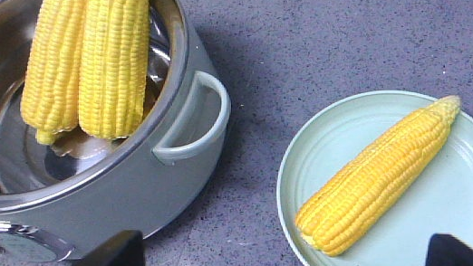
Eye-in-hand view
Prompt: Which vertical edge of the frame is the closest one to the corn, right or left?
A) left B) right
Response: B

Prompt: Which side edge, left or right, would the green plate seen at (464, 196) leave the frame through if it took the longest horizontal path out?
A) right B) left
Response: B

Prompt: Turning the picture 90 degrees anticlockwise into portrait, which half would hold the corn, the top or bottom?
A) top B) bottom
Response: A

